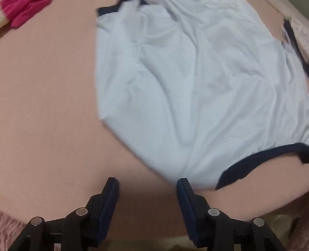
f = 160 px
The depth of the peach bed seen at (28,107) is 119 mm.
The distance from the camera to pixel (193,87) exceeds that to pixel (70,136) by 31 mm.
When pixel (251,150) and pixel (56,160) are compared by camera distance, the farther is pixel (251,150).
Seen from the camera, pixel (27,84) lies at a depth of 126 mm.
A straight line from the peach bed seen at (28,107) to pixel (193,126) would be 160 mm long.
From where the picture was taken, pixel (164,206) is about 111 mm away.
